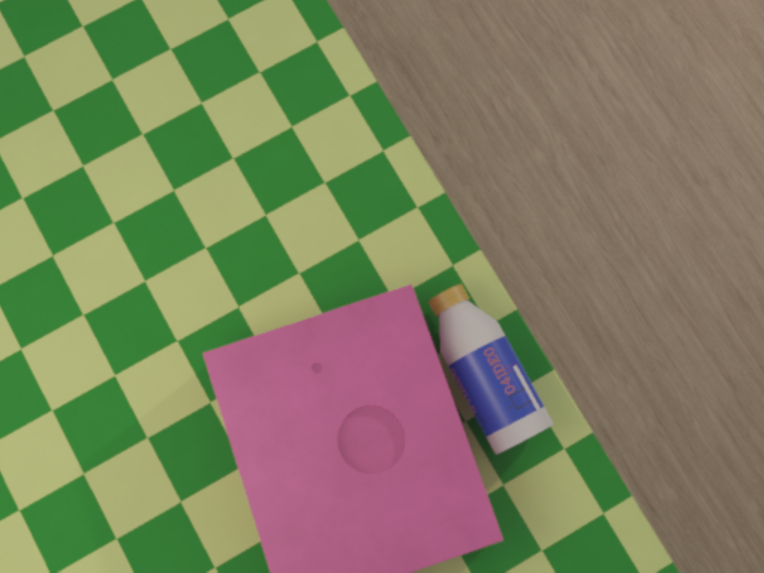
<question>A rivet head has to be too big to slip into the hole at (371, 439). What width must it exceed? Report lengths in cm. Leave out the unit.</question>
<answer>5.0</answer>
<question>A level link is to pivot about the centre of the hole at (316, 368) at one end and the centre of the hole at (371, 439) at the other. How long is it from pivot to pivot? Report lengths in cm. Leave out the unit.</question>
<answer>6.7</answer>
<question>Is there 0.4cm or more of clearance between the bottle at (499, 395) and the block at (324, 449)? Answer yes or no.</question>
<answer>Yes</answer>
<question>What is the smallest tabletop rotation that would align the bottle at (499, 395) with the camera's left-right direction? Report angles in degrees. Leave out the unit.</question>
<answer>62</answer>
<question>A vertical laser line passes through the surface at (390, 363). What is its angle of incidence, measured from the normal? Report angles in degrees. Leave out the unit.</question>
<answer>0</answer>
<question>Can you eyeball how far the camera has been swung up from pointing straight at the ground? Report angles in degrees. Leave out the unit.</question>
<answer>11</answer>
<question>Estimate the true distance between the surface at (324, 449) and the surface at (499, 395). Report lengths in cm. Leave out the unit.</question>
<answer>14.0</answer>
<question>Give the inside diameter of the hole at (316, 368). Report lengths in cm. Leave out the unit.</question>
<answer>0.8</answer>
